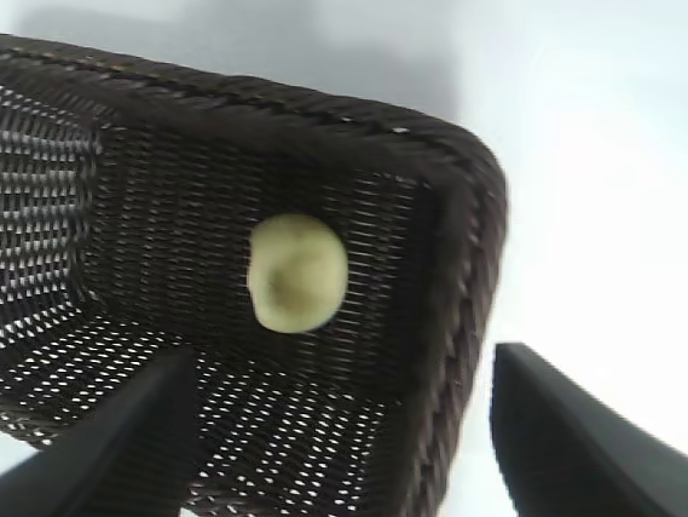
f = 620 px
estimated depth of pixel (344, 408) = 0.34 metres
pixel (543, 245) range from camera = 0.31 metres
pixel (408, 358) z-depth = 0.33 metres
camera range to pixel (370, 425) = 0.33 metres
depth reading for pixel (354, 75) = 0.34 metres
pixel (261, 88) depth (from camera) = 0.25 metres
Distance (pixel (261, 88), pixel (370, 425)) = 0.18 metres
